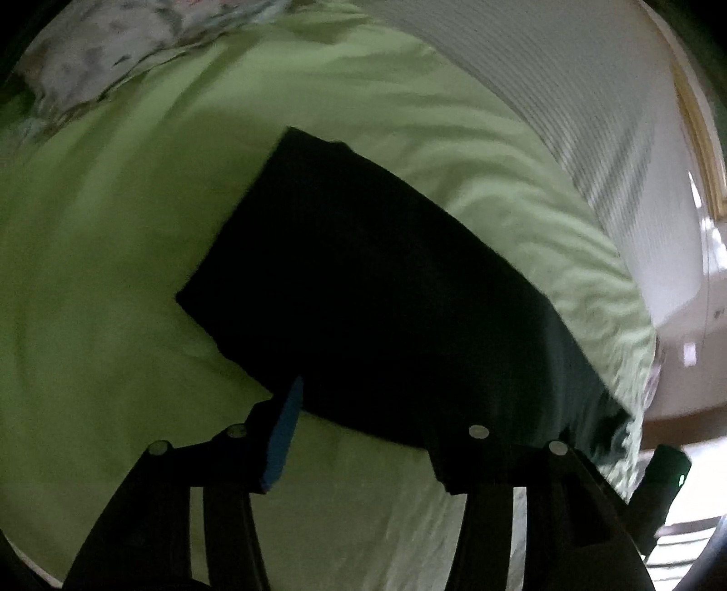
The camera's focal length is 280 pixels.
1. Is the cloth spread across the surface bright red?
No, the cloth spread across the surface is green.
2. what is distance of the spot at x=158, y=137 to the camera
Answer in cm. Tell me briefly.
Somewhere near 12.8 cm.
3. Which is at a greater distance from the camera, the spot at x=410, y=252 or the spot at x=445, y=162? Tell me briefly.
The spot at x=445, y=162 is the more distant one.
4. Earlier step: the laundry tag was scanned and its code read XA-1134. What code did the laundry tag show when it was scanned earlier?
The laundry tag's code was XA-1134.
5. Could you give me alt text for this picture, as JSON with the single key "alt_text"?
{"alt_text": "A black garment lying on a green sheet, with dark gripper fingers in the foreground."}
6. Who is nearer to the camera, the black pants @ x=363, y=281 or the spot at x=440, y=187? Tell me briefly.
That's the black pants @ x=363, y=281.
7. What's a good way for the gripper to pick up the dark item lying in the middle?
Pinch a fold or edge of the fabric firmly and lift slowly so it doesn't slip out.
